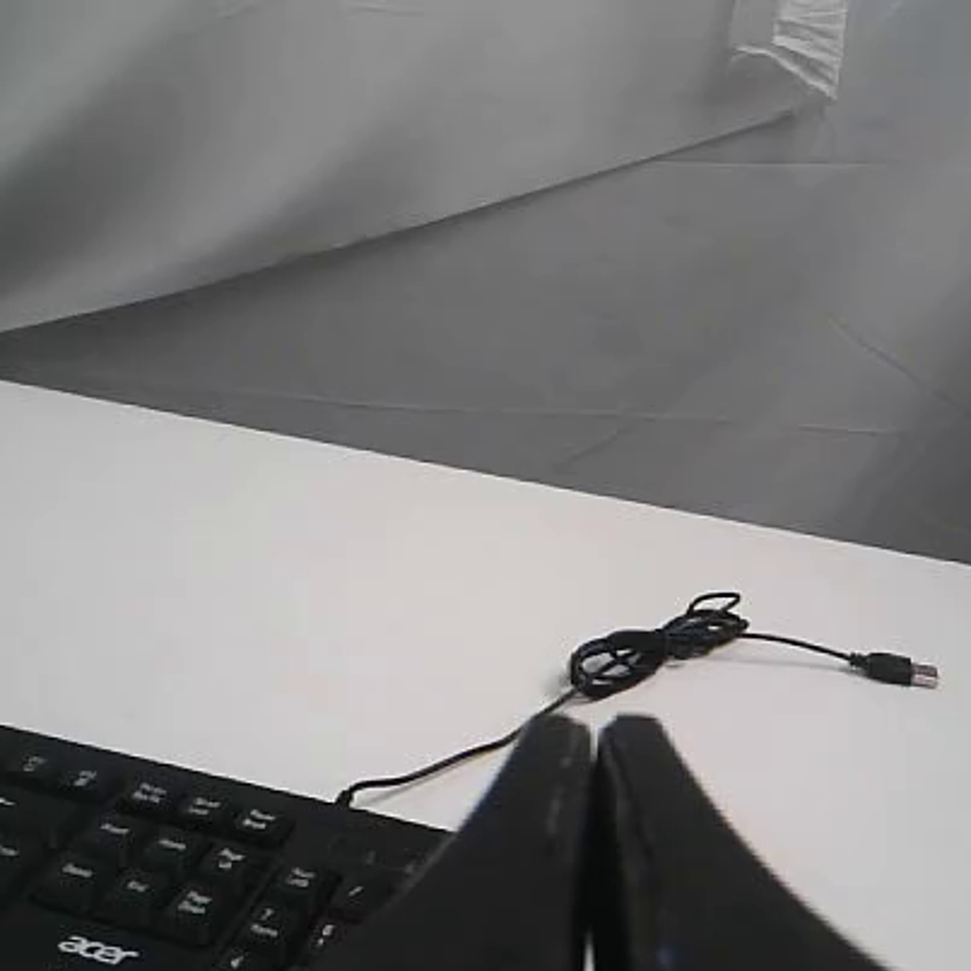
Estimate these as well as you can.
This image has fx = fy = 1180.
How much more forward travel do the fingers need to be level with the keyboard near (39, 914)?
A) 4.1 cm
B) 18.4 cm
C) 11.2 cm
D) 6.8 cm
B
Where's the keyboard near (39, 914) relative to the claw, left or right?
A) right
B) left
B
